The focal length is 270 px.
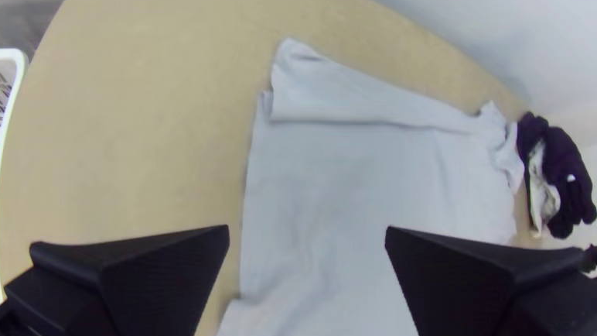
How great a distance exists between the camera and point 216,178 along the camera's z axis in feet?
0.863

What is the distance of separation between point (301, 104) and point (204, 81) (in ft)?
0.377

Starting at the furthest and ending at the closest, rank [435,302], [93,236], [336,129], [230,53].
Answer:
[336,129]
[230,53]
[93,236]
[435,302]

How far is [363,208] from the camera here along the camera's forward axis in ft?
1.049

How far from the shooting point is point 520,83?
0.590 metres

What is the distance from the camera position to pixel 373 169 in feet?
1.090

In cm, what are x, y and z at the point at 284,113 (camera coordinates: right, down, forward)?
(-1.6, -6.2, 29.9)

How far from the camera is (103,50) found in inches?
8.99

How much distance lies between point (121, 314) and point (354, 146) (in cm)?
31.0

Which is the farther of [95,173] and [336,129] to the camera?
[336,129]

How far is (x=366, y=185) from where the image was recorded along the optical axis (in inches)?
12.81

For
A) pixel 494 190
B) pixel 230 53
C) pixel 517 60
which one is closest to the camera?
pixel 230 53

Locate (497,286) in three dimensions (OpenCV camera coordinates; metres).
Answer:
(0.044, 0.026, 0.043)

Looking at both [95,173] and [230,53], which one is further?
[230,53]

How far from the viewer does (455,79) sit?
1.439 feet

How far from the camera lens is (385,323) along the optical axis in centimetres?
31.1

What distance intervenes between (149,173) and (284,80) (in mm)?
184

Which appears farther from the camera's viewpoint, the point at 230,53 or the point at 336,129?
the point at 336,129

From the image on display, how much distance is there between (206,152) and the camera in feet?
0.860

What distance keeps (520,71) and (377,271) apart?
71.3 cm

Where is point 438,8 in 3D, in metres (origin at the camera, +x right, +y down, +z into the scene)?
(0.274, -0.316, 0.406)

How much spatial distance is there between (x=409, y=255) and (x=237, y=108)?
241mm

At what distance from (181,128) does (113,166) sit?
8.4 centimetres
